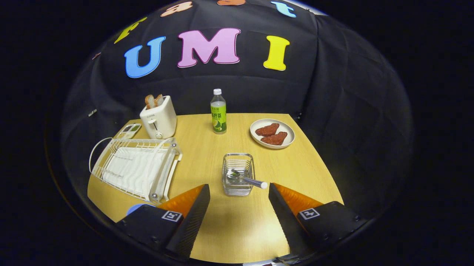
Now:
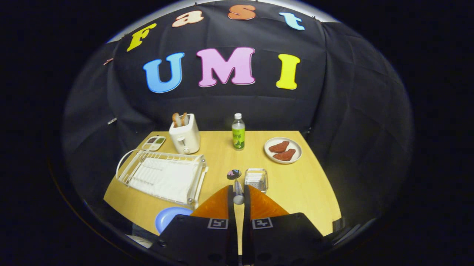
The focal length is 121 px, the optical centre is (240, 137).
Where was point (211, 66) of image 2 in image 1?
[192, 46]
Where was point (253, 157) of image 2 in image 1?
[237, 141]
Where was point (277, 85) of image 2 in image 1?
[265, 65]
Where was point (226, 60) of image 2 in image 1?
[208, 40]
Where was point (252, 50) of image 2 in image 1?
[238, 30]
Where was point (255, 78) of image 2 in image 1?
[240, 57]
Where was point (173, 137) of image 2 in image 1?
[144, 120]
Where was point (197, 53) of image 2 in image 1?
[179, 35]
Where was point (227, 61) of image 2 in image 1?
[209, 40]
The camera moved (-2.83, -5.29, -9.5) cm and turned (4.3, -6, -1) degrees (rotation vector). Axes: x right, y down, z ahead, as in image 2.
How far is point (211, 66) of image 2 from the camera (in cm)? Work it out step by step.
Match in image 1: (192, 46)
Lens distortion: too large to triangulate
Depth ~ 58.9 cm
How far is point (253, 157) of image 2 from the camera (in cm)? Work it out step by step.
Match in image 1: (237, 141)
Lens distortion: small
Corrected for the turn = (237, 141) rotated by (-4.3, 6, 1) degrees = (250, 150)
Disparity in y = 150 - 157 = -7 px, too small to triangulate
Depth ~ 57.0 cm
